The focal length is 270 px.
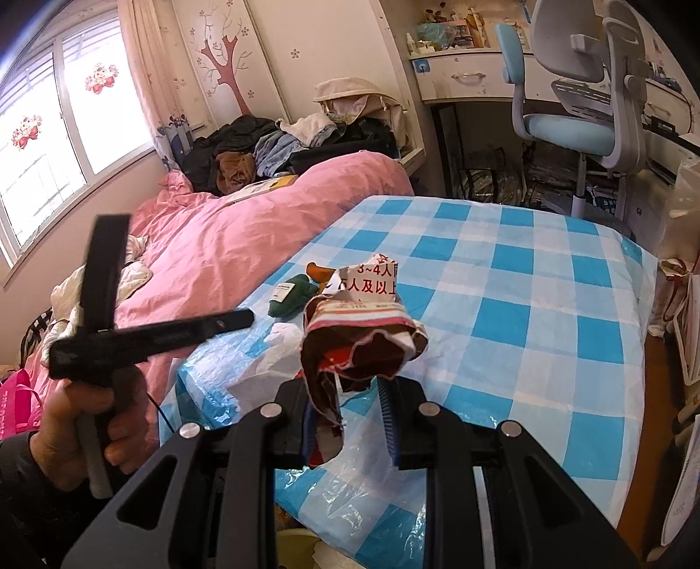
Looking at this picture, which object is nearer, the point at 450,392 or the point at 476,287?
the point at 450,392

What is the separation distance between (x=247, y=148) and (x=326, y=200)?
81.9 centimetres

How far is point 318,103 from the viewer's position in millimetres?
977

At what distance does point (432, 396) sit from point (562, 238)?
0.969ft

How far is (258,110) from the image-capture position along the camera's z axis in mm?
1141

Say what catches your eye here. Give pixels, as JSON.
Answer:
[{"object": "tissue", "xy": [258, 368]}]

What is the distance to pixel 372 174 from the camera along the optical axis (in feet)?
1.989

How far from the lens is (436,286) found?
301 mm

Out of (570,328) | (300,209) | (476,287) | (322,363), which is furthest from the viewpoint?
(300,209)

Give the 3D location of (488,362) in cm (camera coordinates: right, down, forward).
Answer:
(12.2, 6.0, 21.0)

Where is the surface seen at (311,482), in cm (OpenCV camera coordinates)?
(-3.0, 14.5, 17.0)

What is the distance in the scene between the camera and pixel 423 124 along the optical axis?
867mm

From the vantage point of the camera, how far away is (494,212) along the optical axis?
383 millimetres

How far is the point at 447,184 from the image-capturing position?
3.761ft

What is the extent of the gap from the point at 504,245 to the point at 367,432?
0.289 metres

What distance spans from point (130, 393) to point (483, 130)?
5.483 ft

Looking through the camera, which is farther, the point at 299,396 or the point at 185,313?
the point at 185,313

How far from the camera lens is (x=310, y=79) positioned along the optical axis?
916mm
